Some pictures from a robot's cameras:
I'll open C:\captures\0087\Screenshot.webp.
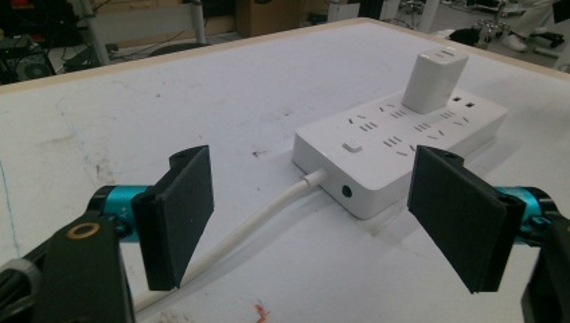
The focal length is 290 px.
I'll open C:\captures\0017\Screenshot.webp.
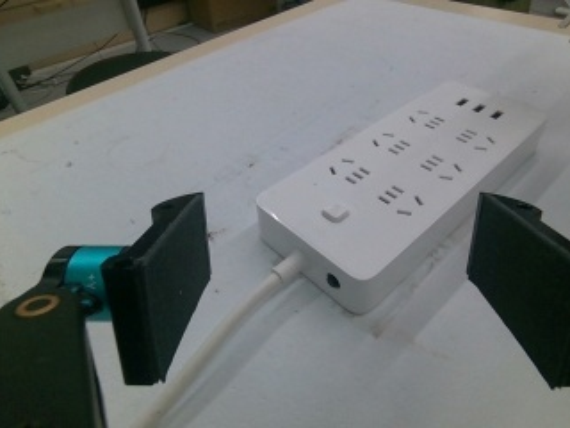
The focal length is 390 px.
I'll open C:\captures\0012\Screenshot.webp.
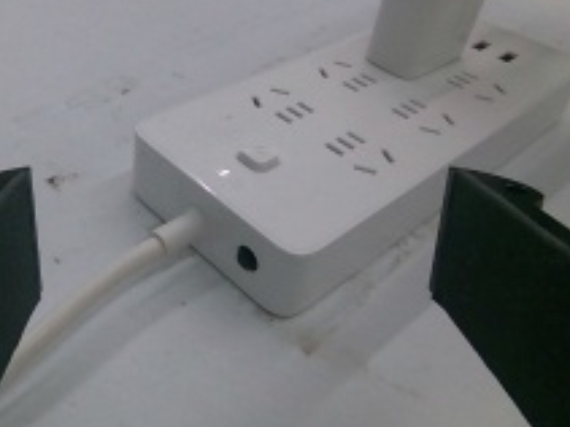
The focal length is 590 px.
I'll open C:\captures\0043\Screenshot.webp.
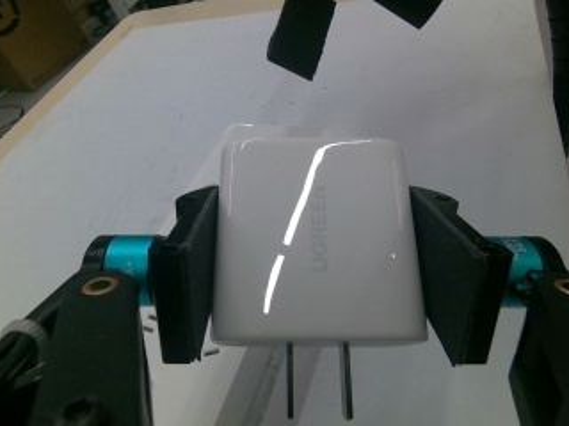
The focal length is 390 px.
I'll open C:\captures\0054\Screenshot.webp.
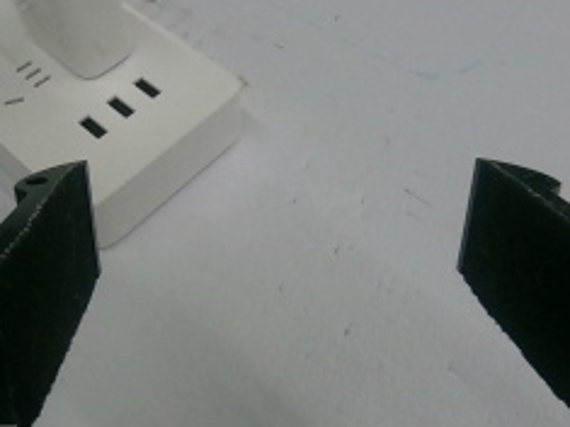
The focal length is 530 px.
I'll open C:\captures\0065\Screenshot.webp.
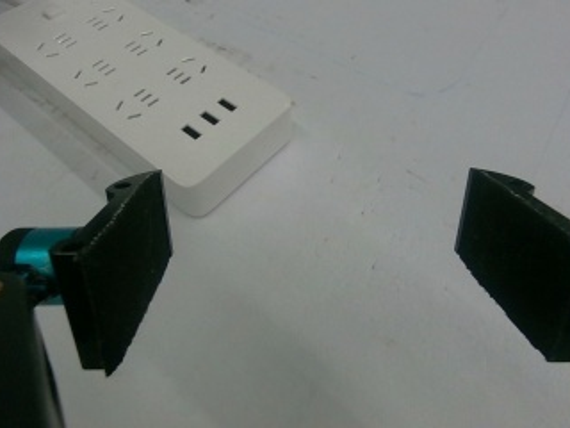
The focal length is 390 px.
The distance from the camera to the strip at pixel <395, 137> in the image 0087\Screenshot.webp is 23.9 centimeters.
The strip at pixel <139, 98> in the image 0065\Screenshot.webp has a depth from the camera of 22.1 centimeters.
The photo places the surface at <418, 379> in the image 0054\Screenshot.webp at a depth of 18.5 centimeters.
